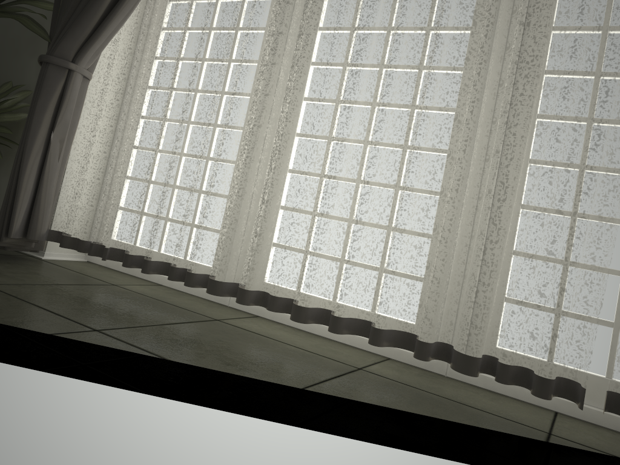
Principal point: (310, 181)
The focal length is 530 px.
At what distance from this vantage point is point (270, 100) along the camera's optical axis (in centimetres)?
212

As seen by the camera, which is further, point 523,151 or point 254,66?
point 254,66

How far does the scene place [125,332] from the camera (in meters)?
1.63

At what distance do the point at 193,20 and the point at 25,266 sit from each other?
1322 millimetres

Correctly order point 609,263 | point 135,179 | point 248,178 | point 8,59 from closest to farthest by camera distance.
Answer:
1. point 609,263
2. point 248,178
3. point 135,179
4. point 8,59

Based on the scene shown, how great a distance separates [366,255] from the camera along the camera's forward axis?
1.85 m

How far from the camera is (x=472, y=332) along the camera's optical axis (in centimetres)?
158

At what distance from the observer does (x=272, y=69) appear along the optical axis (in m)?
2.12

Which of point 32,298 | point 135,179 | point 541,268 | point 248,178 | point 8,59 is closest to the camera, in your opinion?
point 541,268

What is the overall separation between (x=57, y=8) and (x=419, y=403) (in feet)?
8.12

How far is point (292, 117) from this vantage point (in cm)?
203

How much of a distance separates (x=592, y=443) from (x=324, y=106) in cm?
136

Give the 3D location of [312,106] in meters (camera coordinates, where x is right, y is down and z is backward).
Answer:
(0.01, -0.29, -2.08)

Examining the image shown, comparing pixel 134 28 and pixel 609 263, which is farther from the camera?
pixel 134 28

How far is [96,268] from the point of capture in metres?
2.72

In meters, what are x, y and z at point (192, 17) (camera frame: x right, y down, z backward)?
(-0.52, -0.73, -2.38)

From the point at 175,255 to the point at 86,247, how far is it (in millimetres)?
563

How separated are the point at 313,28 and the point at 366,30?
0.23 metres

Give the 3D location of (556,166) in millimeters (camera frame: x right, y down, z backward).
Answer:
(736, -47, -1596)

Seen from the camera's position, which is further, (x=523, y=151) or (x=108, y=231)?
(x=108, y=231)

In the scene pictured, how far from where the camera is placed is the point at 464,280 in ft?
5.63

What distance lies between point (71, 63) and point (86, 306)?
1.18 m

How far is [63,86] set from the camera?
2460 mm
